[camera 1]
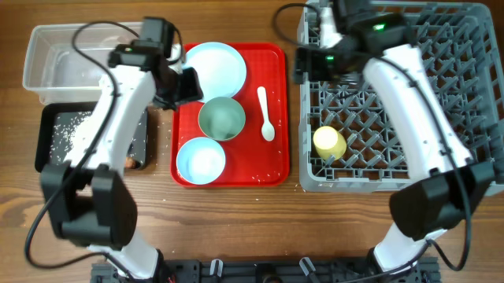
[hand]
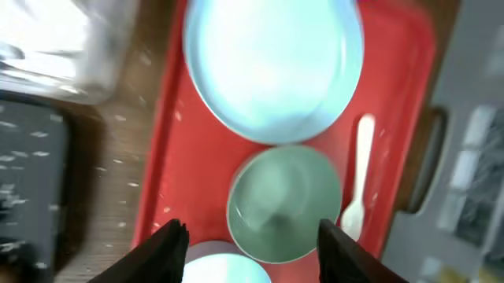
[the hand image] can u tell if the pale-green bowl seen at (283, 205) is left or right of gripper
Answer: right
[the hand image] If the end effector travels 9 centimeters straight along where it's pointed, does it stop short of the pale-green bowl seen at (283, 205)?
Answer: yep
